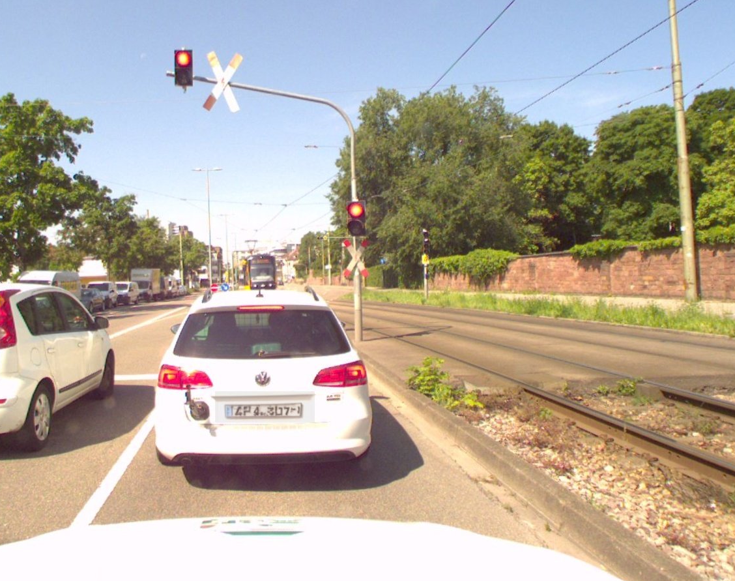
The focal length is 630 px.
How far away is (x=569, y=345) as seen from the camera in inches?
483

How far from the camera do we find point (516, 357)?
35.4 ft

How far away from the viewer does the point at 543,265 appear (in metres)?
34.0

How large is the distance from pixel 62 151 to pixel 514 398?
106 ft

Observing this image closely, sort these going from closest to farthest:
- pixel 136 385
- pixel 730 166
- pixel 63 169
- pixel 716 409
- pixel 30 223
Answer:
pixel 716 409 → pixel 136 385 → pixel 63 169 → pixel 30 223 → pixel 730 166

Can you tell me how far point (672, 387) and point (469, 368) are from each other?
247 centimetres

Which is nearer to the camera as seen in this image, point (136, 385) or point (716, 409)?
point (716, 409)

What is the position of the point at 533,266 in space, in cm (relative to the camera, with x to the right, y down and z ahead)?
(807, -127, 3489)

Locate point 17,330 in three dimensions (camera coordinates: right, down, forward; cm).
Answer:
(-314, 36, 517)

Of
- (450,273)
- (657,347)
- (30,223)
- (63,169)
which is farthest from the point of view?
(450,273)

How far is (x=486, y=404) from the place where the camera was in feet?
25.7

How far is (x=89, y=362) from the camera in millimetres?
6968

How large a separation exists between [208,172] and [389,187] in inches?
662

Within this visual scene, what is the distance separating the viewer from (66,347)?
6.12 metres

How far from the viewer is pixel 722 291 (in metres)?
22.2

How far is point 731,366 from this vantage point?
9.56 metres

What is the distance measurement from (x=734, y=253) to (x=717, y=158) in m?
76.7

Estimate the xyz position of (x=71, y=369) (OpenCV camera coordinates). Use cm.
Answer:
(-318, 84, 629)

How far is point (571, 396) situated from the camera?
329 inches

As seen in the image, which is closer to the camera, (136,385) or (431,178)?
(136,385)

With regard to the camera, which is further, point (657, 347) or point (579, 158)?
point (579, 158)

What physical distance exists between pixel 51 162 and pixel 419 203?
94.1 ft

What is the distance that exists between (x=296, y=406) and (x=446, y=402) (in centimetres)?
323
